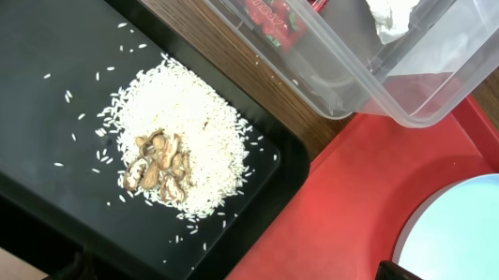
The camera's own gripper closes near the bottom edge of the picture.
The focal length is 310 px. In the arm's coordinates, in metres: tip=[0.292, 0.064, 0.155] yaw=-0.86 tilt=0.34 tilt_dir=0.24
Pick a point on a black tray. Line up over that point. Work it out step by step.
Black tray: at (30, 202)
Where the gripper would land: (204, 182)
Error right in the picture ~ -0.135 m
Error up in the picture ~ -0.016 m
Picture right, in the arm's axes = (cos(yaw), sin(yaw)) = (cos(-0.86), sin(-0.86)) = (0.652, -0.758)
Picture up, in the arm's axes = (-sin(yaw), cos(yaw)) = (0.758, 0.652)
Move = error right * picture right + error up * picture up = -0.135 * (0.652, -0.758) + (-0.016) * (0.758, 0.652) = (-0.100, 0.092) m
New position = tip + move = (0.292, 0.064) + (-0.100, 0.092) = (0.192, 0.156) m
Length of the move = sqrt((-0.100)**2 + 0.092**2) = 0.136 m
Lined up already (within 0.02 m)? 0.136 >= 0.02, so no
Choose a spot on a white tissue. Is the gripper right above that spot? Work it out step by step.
White tissue: at (395, 20)
Where the gripper would land: (204, 182)
Error right in the picture ~ 0.142 m
Error up in the picture ~ 0.127 m
Picture right, in the arm's axes = (cos(yaw), sin(yaw)) = (cos(-0.86), sin(-0.86)) = (0.652, -0.758)
Picture up, in the arm's axes = (-sin(yaw), cos(yaw)) = (0.758, 0.652)
Move = error right * picture right + error up * picture up = 0.142 * (0.652, -0.758) + 0.127 * (0.758, 0.652) = (0.189, -0.025) m
New position = tip + move = (0.292, 0.064) + (0.189, -0.025) = (0.481, 0.039) m
Length of the move = sqrt(0.189**2 + (-0.025)**2) = 0.191 m
Lined up (within 0.02 m)? 0.191 >= 0.02, so no
